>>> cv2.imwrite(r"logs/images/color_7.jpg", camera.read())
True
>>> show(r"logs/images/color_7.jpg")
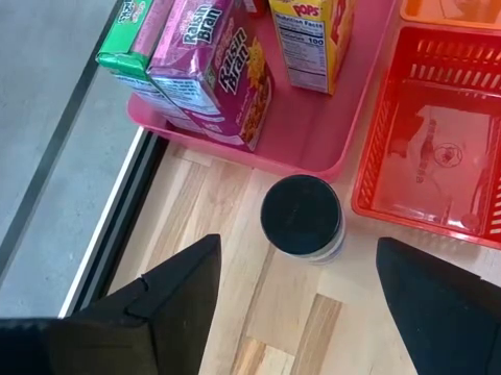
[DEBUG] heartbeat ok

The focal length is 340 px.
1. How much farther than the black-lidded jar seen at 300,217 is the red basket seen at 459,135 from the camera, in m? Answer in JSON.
{"answer_m": 0.09}
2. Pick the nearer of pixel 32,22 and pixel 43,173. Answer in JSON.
{"answer": "pixel 43,173"}
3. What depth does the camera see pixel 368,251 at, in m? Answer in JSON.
{"answer_m": 0.27}
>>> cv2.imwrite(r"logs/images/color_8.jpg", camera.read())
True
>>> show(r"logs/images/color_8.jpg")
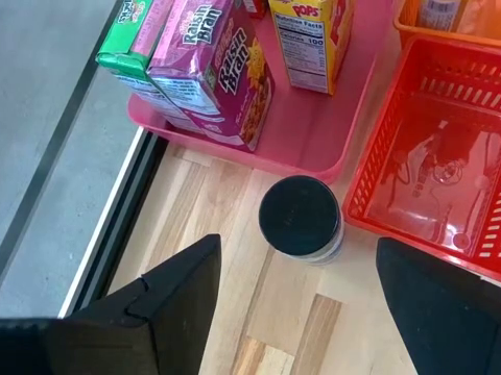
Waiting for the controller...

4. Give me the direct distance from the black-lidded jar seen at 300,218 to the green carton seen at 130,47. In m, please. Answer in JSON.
{"answer_m": 0.16}
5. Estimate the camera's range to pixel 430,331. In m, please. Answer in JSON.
{"answer_m": 0.07}
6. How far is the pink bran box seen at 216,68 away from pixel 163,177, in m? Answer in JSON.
{"answer_m": 0.15}
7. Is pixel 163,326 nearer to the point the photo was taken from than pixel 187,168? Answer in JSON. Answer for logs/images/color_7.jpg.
{"answer": true}
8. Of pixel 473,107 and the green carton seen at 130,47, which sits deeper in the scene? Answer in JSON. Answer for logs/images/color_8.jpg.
{"answer": "pixel 473,107"}
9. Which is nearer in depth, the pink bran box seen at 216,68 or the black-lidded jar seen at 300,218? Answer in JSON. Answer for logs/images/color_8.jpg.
{"answer": "black-lidded jar"}
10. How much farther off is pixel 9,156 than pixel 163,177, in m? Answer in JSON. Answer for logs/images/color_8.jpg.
{"answer_m": 1.19}
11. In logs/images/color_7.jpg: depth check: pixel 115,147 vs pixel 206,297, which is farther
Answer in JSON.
{"answer": "pixel 115,147"}
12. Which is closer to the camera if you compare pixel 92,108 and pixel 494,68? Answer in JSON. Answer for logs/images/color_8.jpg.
{"answer": "pixel 494,68"}
